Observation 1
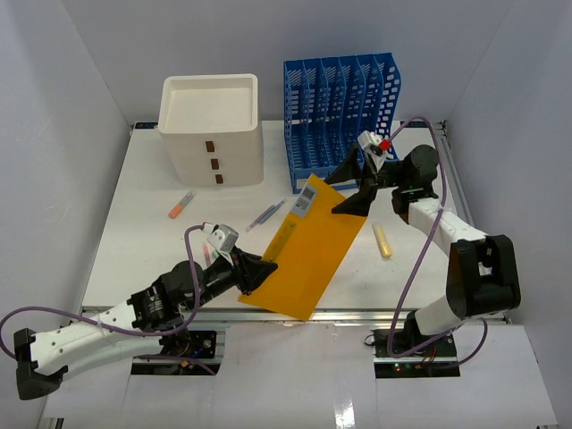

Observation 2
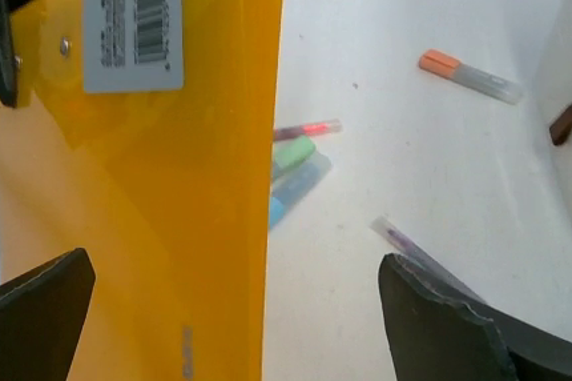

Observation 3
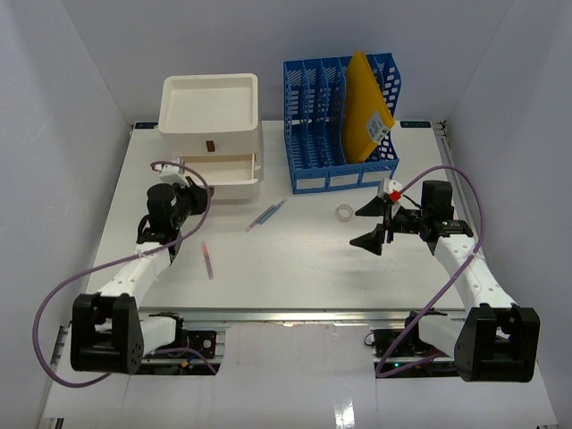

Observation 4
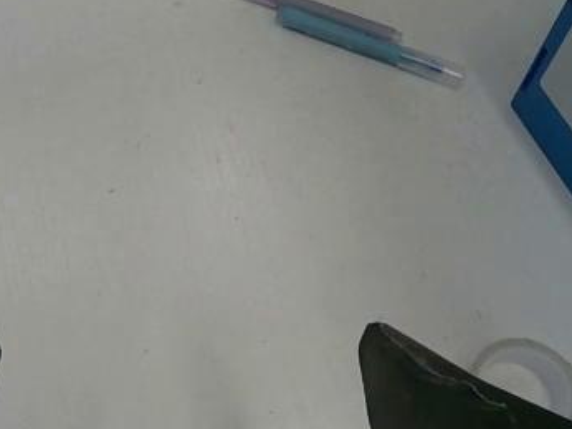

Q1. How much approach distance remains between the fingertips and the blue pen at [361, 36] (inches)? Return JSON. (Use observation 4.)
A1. {"result_in": 10.7}

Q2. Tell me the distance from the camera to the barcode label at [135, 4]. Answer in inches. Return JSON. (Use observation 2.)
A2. {"result_in": 5.9}

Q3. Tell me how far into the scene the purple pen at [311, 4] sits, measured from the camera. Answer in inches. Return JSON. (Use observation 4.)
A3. {"result_in": 15.8}

